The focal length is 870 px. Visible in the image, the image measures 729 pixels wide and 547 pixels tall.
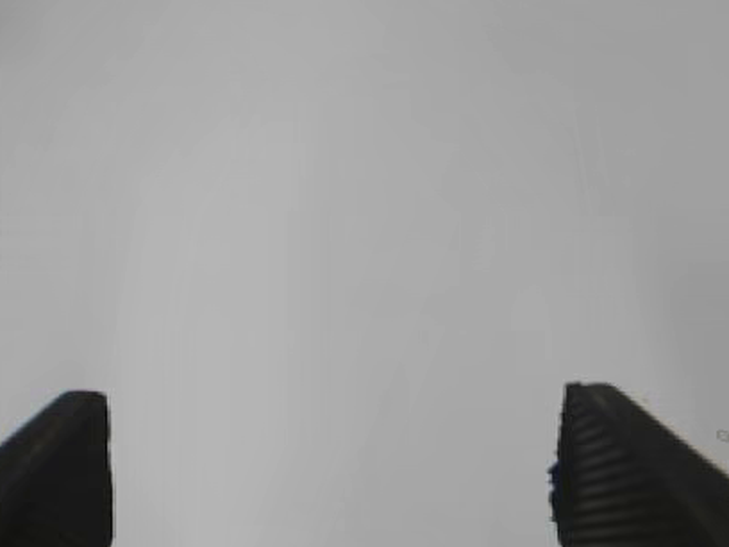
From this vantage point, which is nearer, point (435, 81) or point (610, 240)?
point (610, 240)

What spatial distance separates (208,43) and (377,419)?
264mm

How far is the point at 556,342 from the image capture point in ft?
1.380

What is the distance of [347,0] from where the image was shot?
1.833 ft

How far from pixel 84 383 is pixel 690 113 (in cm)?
36.8

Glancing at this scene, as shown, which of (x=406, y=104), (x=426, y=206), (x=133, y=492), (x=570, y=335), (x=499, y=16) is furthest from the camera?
(x=499, y=16)

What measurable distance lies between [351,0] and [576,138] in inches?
6.75

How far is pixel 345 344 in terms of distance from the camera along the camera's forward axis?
41.3cm

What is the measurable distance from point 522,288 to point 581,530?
0.330 m

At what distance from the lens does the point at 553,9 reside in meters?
0.565

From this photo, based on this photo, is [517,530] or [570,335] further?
[570,335]

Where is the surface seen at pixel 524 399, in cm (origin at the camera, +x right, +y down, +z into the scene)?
(7.3, 5.7, 40.1)

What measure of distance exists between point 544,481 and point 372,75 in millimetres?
260

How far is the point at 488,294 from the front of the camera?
434mm

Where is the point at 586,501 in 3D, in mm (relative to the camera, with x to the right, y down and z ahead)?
(28, 28, 110)

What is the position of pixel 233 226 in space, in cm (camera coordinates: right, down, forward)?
(-6.8, -2.4, 44.9)

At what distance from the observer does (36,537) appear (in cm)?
9.3

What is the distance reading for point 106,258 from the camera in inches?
17.02

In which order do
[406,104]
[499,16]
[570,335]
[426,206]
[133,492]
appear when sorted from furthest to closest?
[499,16] > [406,104] > [426,206] > [570,335] > [133,492]

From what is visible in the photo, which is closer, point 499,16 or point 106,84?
point 106,84

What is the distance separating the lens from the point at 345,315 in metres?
0.422

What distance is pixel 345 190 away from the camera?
1.533 ft

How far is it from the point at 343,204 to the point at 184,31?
6.47 inches
